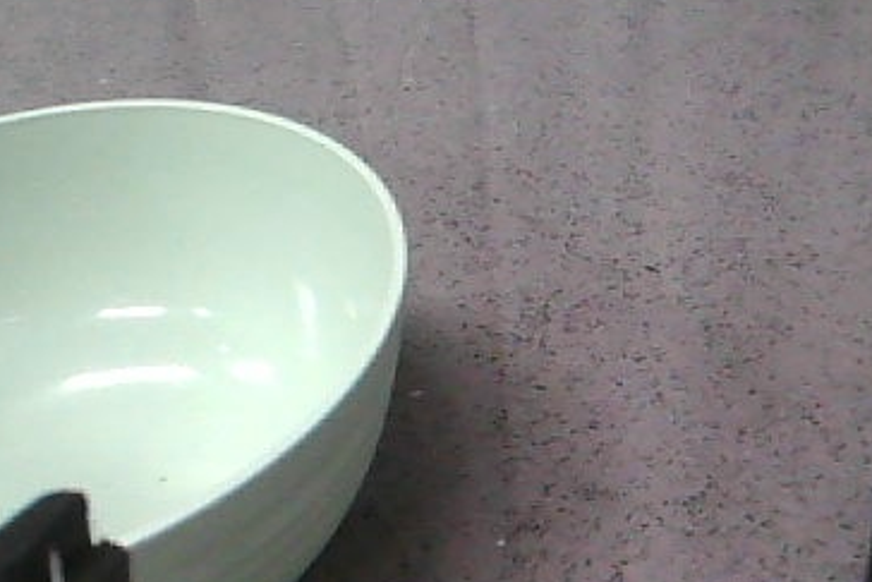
Input: lateral delta fingertips to the bowl at [22, 346]
Report lengths in centimetres. Reply in plain English.
Output: Relative to the jaws, the side-to-side position of the bowl at [22, 346] is 15 cm to the left.
Input: Is the bowl at [22, 346] beyond where the jaws end up after a 60 cm advance along their pointing direction?
Output: no
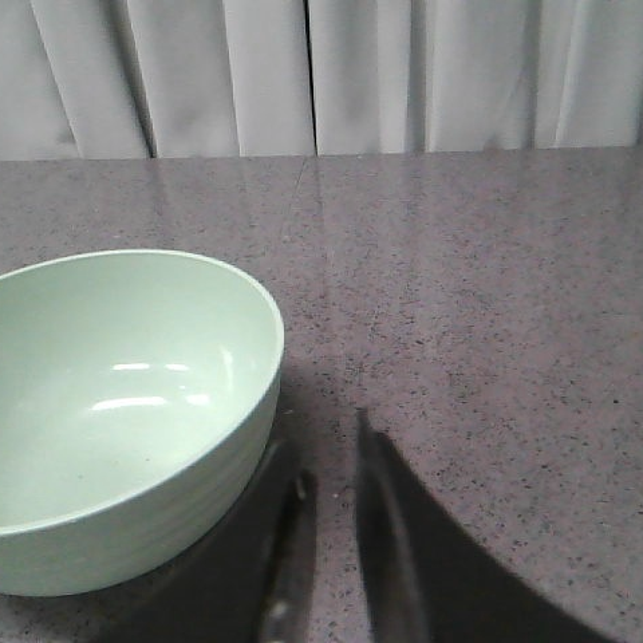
Input: lateral delta fingertips to the bowl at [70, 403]
Report lengths in centimetres. Reply in plain English.
Output: Relative to the jaws, the side-to-side position of the bowl is 15 cm to the left.
Input: Is the bowl beyond where the jaws end up after a 10 cm advance along their pointing direction?
Output: yes
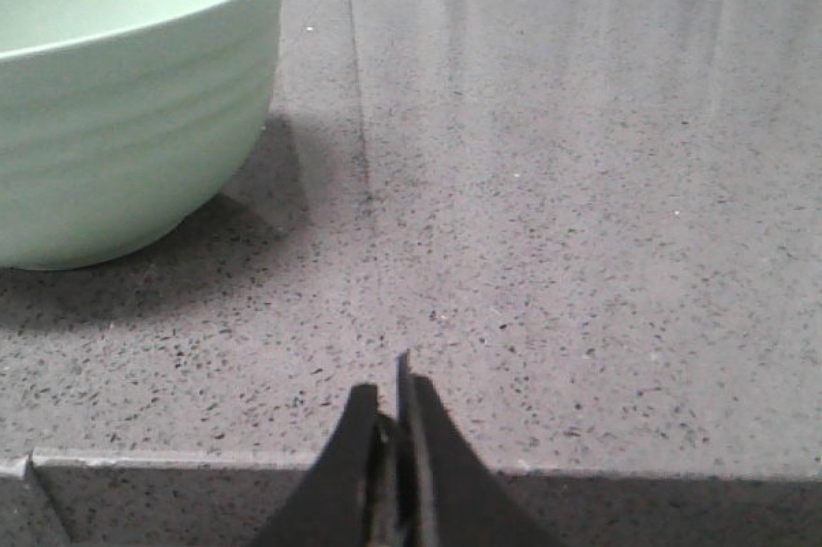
Input: lateral delta fingertips to the bowl at [126, 115]
Report lengths in centimetres. Reply in plain English.
Output: Relative to the jaws, the side-to-side position of the bowl at [126, 115] is 8 cm to the left.
Input: Is the bowl at [126, 115] beyond where the jaws end up after a 20 cm advance along their pointing direction?
Output: no
